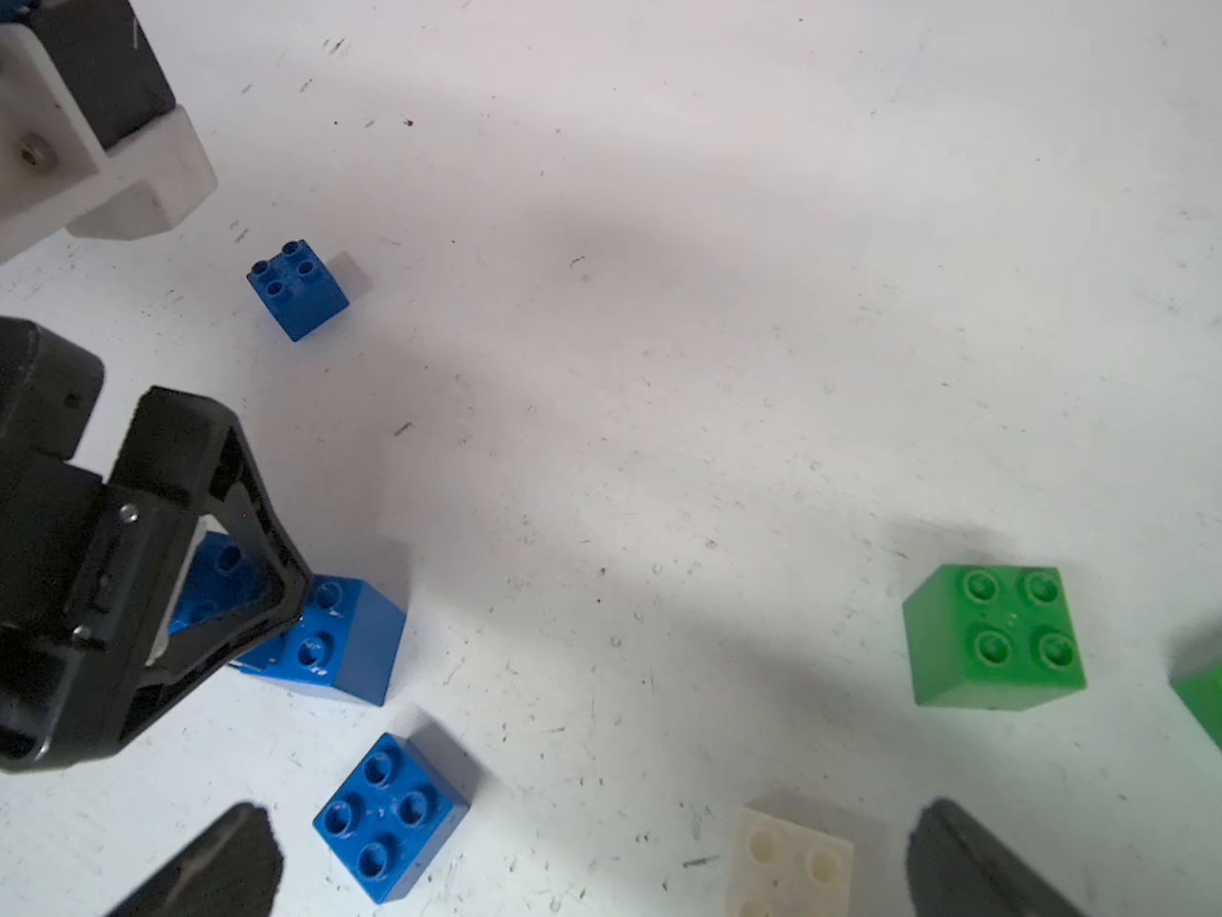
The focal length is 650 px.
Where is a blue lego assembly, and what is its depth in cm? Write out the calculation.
Location: (389, 819)
Edges: (343, 783), (434, 856)
Apparent size = √((434 - 343)² + (856 - 783)²) = 117 px
True size ≈ 3.5 cm
Depth = focal length × true size / apparent size = 650 × 3.5 / 117 = 19.4 cm
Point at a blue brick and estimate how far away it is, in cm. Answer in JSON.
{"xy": [338, 651], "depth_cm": 20.0}
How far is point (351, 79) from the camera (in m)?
0.40
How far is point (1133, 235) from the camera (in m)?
0.28
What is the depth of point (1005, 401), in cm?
25.3
